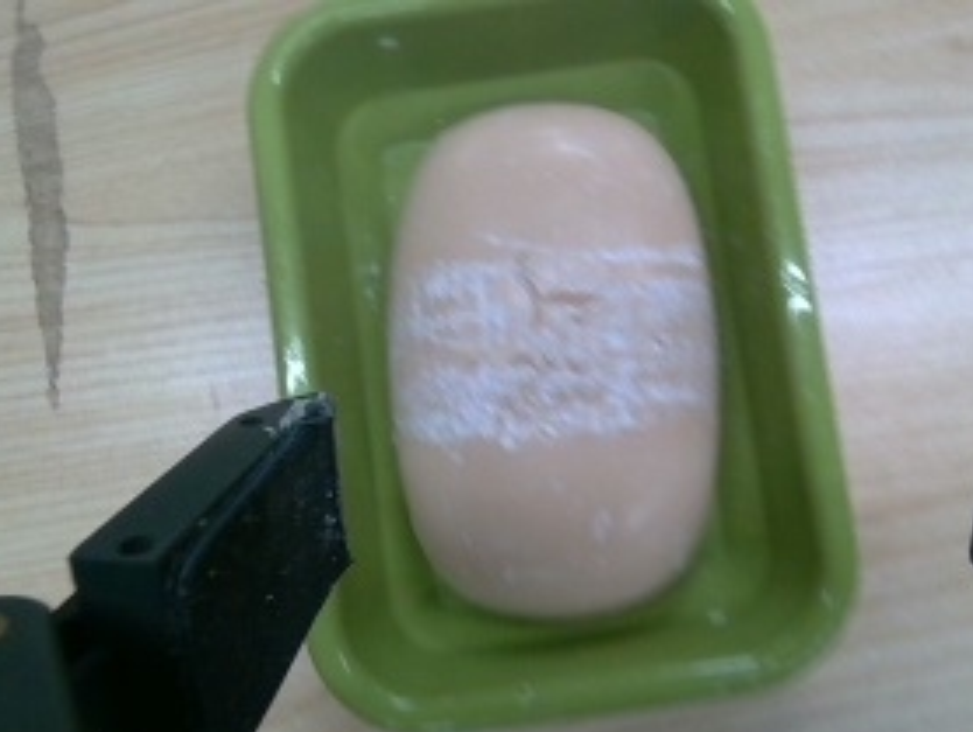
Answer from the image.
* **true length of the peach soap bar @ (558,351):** 3.6in
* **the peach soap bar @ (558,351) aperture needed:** 2.2in
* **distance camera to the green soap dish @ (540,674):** 5.1in
